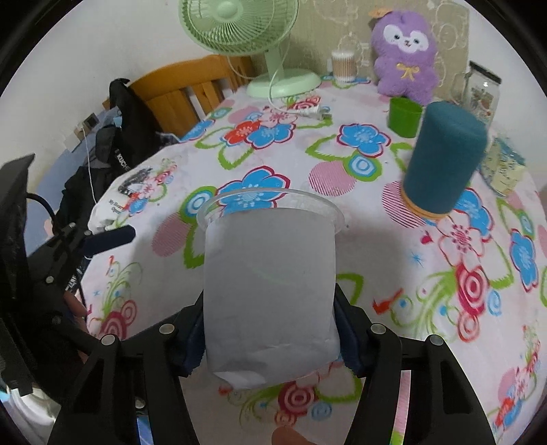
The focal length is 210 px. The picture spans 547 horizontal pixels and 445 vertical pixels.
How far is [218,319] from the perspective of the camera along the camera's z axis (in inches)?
2.76

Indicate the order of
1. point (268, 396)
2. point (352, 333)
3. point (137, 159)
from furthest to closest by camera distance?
point (137, 159) → point (268, 396) → point (352, 333)

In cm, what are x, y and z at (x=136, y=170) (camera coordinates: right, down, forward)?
(-41.4, -19.5, 52.7)

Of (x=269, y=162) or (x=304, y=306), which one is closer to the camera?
(x=304, y=306)

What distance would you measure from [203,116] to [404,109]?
714 millimetres

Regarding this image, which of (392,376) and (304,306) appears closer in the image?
(392,376)

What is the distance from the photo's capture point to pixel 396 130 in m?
0.241

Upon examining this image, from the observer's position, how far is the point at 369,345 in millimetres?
63

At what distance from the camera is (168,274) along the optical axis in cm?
20.3

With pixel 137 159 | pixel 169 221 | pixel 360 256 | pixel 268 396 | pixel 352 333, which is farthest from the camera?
pixel 137 159

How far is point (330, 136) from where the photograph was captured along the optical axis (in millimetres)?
263

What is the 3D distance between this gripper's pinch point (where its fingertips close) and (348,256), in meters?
0.080

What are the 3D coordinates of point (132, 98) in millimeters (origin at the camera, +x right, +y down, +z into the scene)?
(-566, -549, 575)

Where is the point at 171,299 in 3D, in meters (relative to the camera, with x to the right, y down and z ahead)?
(-0.101, 0.066, 0.188)

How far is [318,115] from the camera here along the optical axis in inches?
11.25

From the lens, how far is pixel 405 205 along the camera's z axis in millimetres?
185

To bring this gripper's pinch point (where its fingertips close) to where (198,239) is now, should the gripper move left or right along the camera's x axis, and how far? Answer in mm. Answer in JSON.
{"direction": "left", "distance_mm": 81}

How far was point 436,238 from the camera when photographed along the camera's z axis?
159 millimetres

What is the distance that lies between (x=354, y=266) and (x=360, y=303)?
0.108ft

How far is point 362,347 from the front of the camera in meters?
0.061

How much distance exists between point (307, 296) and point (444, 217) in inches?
7.87

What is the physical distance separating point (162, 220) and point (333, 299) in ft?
0.788

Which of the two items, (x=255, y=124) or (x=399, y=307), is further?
(x=255, y=124)

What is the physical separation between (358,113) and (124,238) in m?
0.367

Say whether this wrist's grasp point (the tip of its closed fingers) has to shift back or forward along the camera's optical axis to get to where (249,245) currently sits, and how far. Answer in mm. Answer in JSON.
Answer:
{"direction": "back", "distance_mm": 55}

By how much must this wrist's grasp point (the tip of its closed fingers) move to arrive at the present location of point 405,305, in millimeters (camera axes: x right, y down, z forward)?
(108, 22, 10)

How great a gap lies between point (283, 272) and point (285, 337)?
0.022 metres
